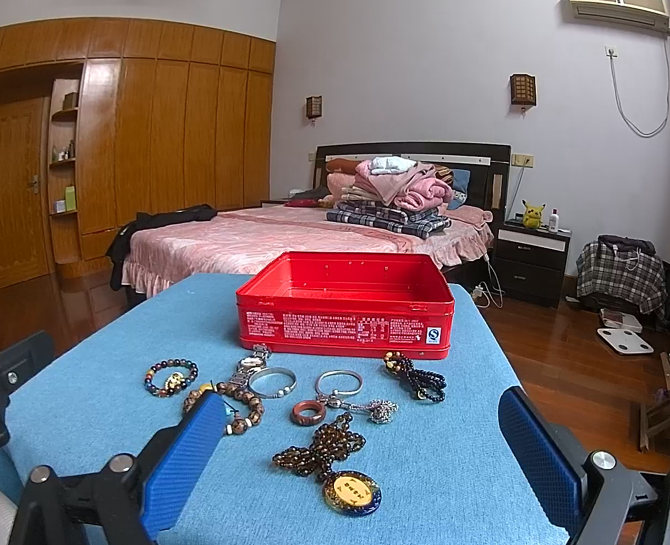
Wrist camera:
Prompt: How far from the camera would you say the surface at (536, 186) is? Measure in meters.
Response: 2.057

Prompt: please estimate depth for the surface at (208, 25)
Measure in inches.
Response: 109.2

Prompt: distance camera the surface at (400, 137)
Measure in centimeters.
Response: 272.6

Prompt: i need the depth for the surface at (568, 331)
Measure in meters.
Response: 1.486

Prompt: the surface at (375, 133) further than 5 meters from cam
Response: No

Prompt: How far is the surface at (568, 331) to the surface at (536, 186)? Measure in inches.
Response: 43.9

